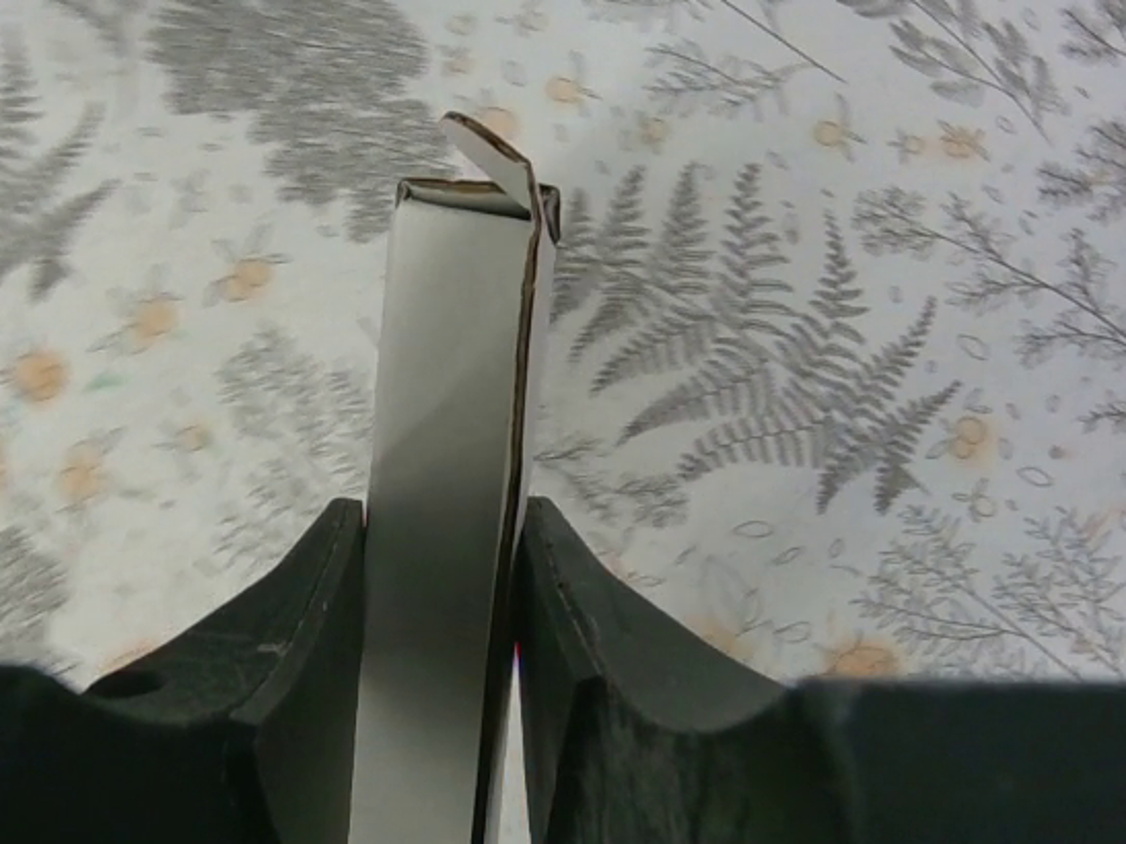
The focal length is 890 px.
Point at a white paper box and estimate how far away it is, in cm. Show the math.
Pixel: (472, 229)
Edge pixels: (367, 497), (521, 513)
Apparent span = sqrt((521 - 367)^2 + (513 - 497)^2) = 155 px
True span ≈ 2.4 cm
Distance from the camera = focal length * true span / apparent span = 890 * 2.4 / 155 = 13.8 cm
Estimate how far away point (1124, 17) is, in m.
0.29
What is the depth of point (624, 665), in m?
0.08
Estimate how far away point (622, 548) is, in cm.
28.7
